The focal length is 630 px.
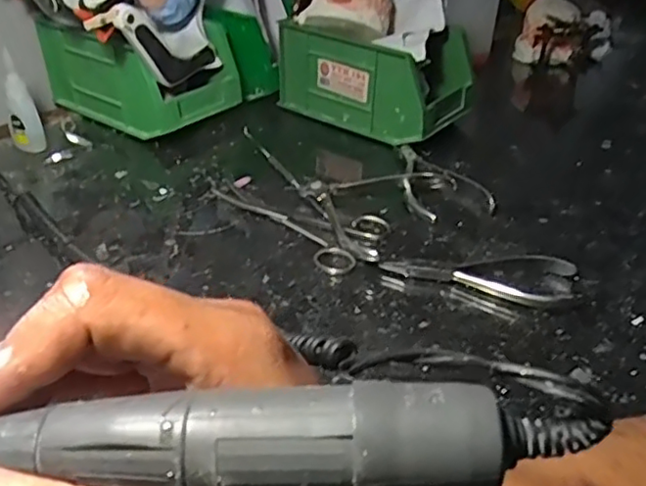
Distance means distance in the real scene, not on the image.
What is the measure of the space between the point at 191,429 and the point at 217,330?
0.03 metres

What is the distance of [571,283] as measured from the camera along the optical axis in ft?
1.36

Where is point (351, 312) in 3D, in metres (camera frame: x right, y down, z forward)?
(0.018, 0.042, 0.390)

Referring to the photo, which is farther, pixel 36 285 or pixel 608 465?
pixel 36 285

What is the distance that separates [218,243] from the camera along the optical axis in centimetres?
44.9

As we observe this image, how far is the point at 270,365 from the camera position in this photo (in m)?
0.17

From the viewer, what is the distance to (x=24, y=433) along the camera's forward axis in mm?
154

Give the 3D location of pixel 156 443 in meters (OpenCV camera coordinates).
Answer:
(-0.039, 0.047, 0.148)

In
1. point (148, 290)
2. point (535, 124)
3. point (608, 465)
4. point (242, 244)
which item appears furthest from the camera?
point (535, 124)

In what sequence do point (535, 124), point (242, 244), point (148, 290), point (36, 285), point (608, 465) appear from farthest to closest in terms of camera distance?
point (535, 124)
point (242, 244)
point (36, 285)
point (608, 465)
point (148, 290)

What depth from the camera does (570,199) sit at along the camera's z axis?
0.50m

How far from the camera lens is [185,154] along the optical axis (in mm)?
561

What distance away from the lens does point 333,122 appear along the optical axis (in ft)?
2.03

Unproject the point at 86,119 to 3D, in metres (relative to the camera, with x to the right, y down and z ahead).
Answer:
(-0.229, -0.120, 0.615)

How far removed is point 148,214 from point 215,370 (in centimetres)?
33.1

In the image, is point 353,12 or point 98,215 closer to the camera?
point 98,215

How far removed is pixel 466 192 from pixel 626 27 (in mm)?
1048

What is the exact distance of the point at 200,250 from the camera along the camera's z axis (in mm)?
443

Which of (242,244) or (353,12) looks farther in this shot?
(353,12)

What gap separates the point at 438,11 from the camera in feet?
1.90

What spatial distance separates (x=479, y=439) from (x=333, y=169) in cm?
52.2

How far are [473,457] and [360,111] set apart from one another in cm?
48.0

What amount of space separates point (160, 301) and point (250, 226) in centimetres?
30.4
